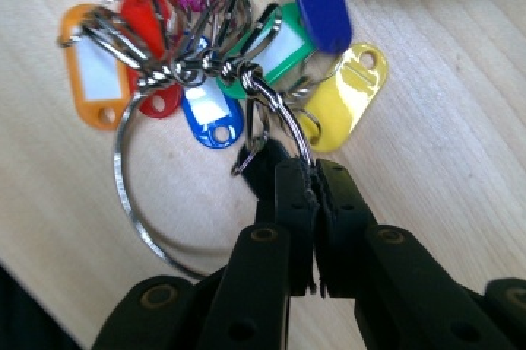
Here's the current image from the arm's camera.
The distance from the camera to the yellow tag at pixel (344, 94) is 125 millimetres.
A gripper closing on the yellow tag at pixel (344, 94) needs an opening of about 19 millimetres.
